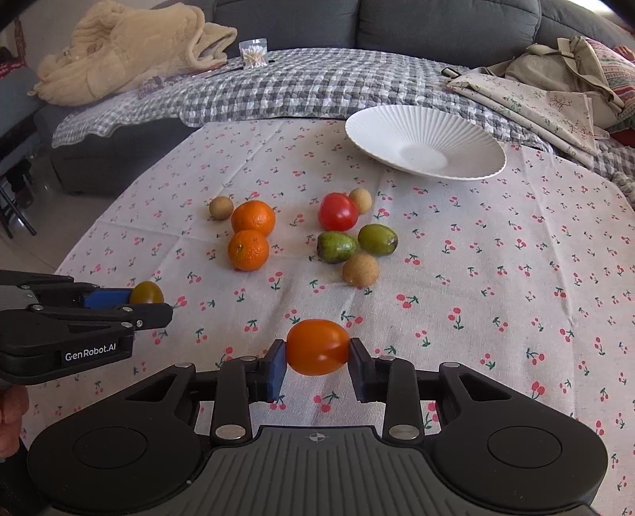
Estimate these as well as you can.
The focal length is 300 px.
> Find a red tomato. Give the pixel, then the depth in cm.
(x=337, y=212), 27.1 cm
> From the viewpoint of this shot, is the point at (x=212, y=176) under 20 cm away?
No
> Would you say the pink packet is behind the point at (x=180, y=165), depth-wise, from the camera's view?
Not found
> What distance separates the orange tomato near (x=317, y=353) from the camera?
Approximately 13.3 cm
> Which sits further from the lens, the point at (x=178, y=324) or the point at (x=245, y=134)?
The point at (x=245, y=134)
